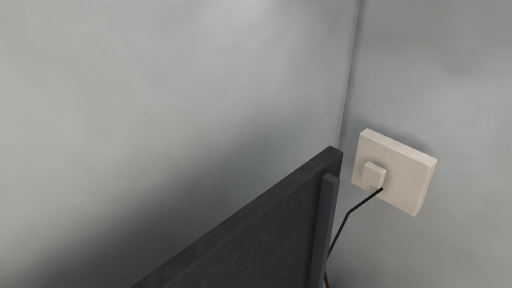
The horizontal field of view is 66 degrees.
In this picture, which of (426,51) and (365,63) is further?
(365,63)

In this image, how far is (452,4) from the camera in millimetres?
1517

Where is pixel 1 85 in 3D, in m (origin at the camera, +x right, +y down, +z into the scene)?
(-0.560, -0.129, 0.865)

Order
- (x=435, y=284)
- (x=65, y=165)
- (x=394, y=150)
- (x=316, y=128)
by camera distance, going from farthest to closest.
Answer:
(x=435, y=284)
(x=316, y=128)
(x=394, y=150)
(x=65, y=165)

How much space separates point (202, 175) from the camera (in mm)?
1493

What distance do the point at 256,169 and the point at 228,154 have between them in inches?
9.16

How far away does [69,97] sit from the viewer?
98.8 centimetres

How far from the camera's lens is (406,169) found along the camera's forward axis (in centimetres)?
178.9

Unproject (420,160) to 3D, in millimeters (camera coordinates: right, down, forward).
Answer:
(720, 72, 1722)

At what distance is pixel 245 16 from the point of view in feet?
4.295

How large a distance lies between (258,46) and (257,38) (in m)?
0.032

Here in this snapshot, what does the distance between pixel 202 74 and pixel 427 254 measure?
1.625m

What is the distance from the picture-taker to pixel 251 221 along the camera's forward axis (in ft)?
3.485

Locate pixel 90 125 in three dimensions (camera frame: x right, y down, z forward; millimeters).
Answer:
(-447, -50, 1063)

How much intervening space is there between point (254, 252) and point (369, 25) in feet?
3.946

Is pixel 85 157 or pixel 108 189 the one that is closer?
pixel 85 157

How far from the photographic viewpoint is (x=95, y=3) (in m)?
0.937

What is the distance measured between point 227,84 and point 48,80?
0.600m

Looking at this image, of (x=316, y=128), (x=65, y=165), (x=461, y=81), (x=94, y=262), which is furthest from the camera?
(x=316, y=128)

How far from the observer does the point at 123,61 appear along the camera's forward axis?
105.4 centimetres

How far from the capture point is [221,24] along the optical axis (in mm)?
1248

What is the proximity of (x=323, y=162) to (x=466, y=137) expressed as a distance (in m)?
0.826

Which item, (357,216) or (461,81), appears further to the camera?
(357,216)
